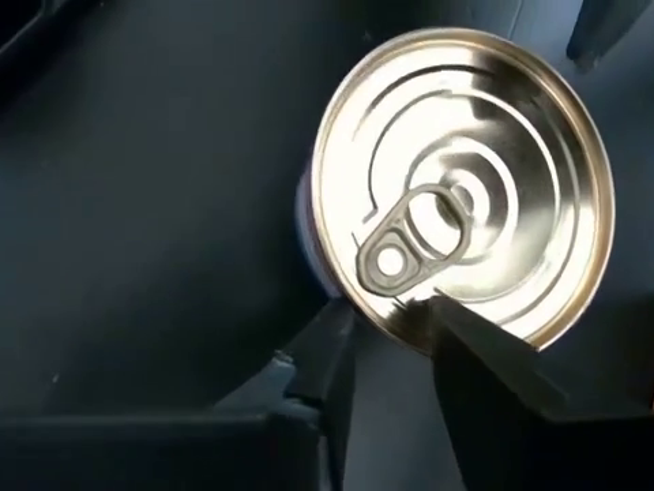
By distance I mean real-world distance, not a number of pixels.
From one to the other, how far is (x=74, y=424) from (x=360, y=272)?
70mm

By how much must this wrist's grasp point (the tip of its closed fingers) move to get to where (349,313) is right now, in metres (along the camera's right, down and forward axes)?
(-0.010, -0.004, -0.014)

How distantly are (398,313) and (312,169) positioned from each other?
1.49 inches

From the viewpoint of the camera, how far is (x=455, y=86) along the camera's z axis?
110mm

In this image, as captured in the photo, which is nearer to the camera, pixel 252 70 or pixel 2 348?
pixel 2 348

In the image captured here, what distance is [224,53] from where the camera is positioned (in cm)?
14.1

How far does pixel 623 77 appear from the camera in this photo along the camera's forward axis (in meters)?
0.177

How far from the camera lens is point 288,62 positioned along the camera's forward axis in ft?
0.477

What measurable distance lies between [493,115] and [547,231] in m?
0.033

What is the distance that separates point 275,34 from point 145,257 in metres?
0.083

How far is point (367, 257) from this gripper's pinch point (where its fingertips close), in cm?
1.9

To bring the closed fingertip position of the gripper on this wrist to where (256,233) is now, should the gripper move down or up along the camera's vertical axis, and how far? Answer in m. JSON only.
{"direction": "up", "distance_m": 0.023}

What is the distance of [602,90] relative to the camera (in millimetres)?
174

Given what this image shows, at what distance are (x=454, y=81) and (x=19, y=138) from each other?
0.121 m

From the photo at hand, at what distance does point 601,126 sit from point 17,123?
0.204 meters

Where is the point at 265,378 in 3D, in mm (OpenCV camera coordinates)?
(-9, 20, 66)

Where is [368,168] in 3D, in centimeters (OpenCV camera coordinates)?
(1.0, -1.9, 10.5)

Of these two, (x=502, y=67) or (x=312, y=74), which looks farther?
(x=312, y=74)

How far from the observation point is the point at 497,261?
0.110 meters

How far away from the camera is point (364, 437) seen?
0.138 metres

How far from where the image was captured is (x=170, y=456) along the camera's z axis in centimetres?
3.4

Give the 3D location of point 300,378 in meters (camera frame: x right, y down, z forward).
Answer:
(-0.004, 0.020, 0.066)

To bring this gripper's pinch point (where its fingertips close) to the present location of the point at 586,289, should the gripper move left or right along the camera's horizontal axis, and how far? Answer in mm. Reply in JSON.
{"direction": "right", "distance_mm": 52}

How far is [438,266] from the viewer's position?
0.340 ft
